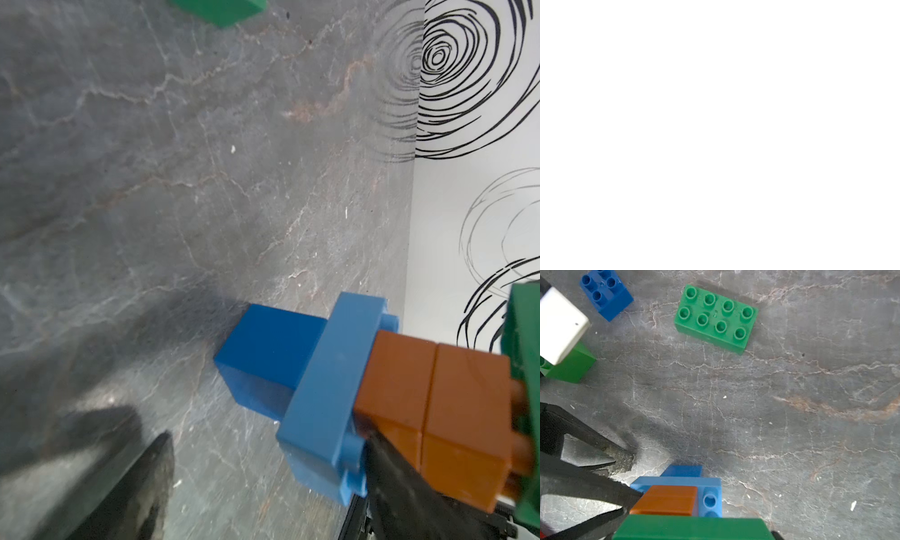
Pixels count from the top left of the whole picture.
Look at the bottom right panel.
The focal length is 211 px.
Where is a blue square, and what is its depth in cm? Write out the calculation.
Position in the image: (606, 289)
Edges: (590, 301), (621, 280)
Span in the image = √((621 - 590)² + (301 - 280)²) = 37 px
Actual span ≈ 3.1 cm
Depth = focal length × actual span / span in the image = 211 × 3.1 / 37 = 17.7 cm
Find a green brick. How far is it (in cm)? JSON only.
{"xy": [570, 366], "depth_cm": 18.5}
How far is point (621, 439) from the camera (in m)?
0.206
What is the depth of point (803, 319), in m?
0.186
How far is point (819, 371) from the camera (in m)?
0.186
